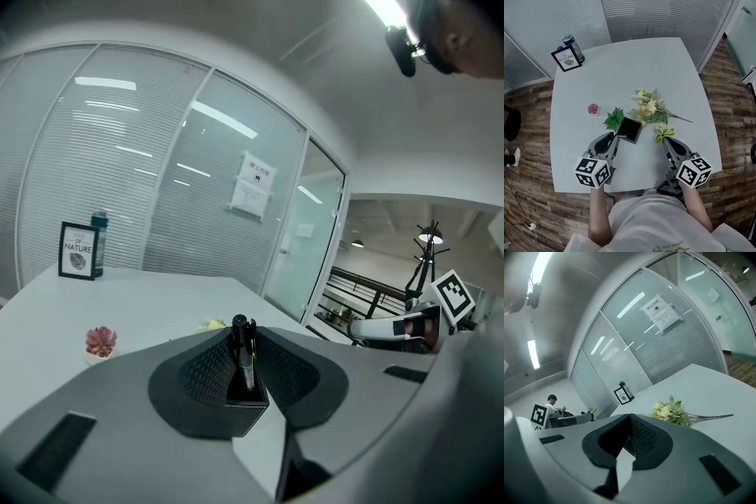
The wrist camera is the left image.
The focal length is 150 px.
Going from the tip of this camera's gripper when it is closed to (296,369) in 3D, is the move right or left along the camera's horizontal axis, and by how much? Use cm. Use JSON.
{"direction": "right", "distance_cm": 2.0}

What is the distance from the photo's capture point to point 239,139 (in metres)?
1.030

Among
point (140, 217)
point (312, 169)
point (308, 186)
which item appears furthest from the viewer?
point (308, 186)

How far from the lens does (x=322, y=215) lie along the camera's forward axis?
1.953 meters

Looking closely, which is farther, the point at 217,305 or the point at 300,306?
the point at 300,306

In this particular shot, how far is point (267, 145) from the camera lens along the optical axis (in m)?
1.167

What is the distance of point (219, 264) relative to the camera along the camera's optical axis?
1183mm

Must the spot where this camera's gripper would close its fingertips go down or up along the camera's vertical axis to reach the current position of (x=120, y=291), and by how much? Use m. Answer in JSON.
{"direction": "down", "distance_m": 0.087}

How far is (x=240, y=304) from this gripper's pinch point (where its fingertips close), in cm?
58.3

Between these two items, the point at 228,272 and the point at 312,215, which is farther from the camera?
the point at 312,215

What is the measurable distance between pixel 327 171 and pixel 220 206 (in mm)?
1617

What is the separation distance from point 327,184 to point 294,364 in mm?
2354

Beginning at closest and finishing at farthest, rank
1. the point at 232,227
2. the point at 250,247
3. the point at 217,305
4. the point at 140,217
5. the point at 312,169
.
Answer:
the point at 217,305 → the point at 140,217 → the point at 232,227 → the point at 250,247 → the point at 312,169

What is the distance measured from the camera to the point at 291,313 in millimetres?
2067

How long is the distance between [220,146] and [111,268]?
1.076 m

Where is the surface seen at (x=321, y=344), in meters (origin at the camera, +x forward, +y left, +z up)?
(0.069, -0.038, -0.051)

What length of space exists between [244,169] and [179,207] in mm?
596

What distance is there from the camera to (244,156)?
3.553 feet

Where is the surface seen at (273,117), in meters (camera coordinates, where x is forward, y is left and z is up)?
(1.130, -0.213, 1.282)

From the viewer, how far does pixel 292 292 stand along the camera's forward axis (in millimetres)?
2086

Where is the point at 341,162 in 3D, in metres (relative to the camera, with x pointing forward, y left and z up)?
(1.672, -1.207, 1.201)

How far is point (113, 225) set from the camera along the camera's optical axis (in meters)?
0.726

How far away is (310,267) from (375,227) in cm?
370.2

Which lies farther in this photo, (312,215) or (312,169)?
(312,215)

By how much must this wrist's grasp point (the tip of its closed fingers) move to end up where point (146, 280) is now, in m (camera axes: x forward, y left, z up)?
(0.471, 0.478, -0.073)

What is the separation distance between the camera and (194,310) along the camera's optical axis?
495mm

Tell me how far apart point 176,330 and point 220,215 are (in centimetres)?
89.4
